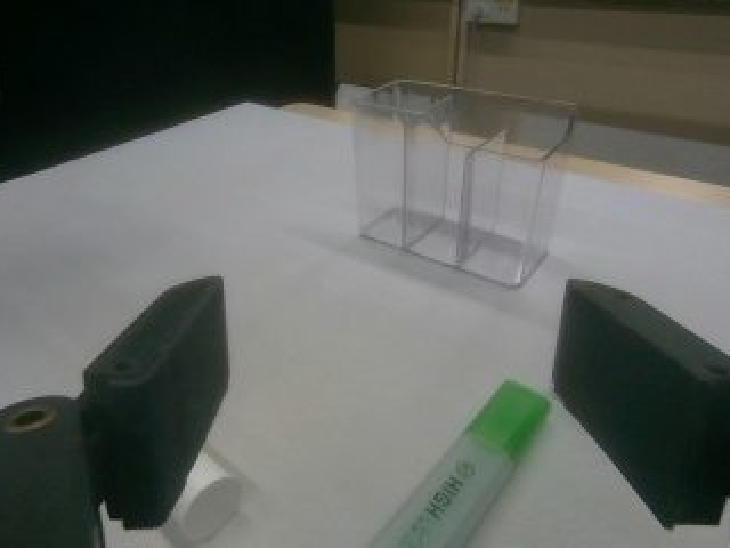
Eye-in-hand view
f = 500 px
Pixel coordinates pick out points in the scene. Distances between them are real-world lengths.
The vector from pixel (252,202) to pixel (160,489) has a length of 37.9cm.
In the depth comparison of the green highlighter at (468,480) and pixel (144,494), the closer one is pixel (144,494).
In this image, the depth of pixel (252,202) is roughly 42.7cm.
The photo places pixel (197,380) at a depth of 7.9cm.
